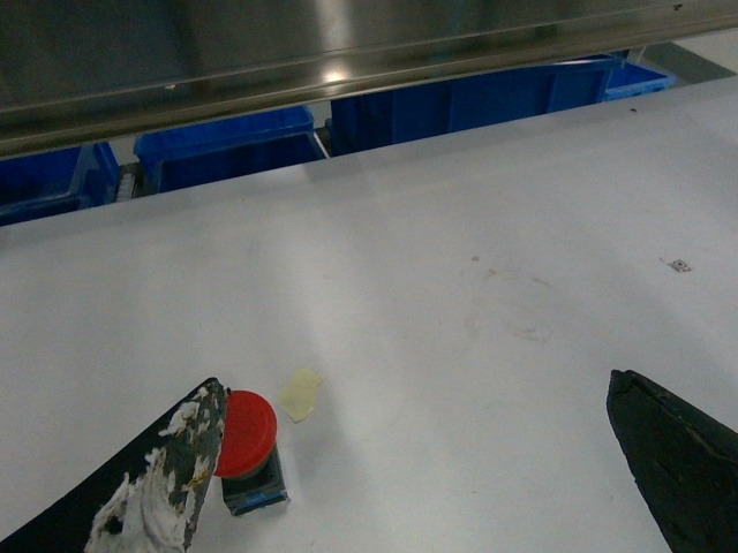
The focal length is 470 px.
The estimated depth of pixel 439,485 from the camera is 0.253 meters.
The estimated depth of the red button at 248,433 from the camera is 0.198 meters.
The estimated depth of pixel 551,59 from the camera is 0.416 meters.
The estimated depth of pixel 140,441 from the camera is 0.077 meters.
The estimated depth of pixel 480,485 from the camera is 0.253 meters.
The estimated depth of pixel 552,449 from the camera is 0.265 meters.
